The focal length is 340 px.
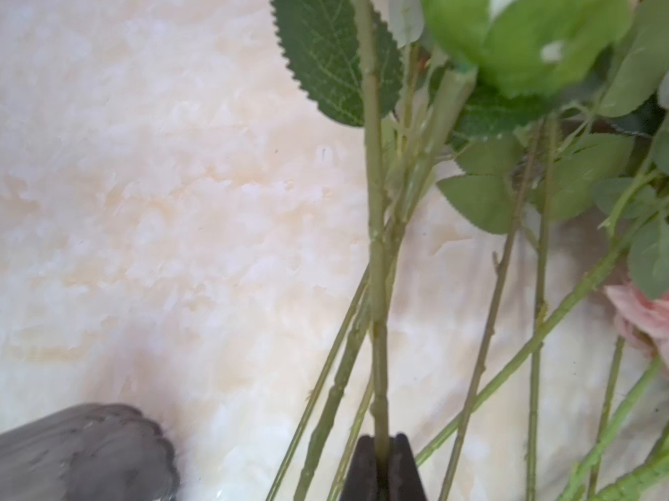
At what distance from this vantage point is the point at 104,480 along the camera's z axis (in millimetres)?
182

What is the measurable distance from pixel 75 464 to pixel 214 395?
69 millimetres

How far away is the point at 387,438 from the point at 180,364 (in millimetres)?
194

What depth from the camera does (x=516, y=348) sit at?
0.178m

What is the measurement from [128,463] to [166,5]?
323 mm

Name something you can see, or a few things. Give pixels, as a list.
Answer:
- single green stem (376, 272)

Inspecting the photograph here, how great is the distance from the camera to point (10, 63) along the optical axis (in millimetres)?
350

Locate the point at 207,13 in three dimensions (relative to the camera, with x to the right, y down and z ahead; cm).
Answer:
(-10.0, -18.0, 29.8)

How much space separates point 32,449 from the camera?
17.4 cm

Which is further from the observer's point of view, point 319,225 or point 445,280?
point 319,225

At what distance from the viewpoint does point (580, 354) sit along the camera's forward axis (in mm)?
168

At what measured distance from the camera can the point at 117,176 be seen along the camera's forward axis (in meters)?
0.288

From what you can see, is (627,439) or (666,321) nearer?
(666,321)

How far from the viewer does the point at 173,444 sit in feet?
0.750

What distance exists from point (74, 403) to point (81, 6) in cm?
31.8

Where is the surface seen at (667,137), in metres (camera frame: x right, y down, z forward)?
(0.152, -0.049, 0.136)

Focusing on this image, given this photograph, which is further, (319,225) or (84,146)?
(84,146)

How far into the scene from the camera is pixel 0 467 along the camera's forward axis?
16.1cm
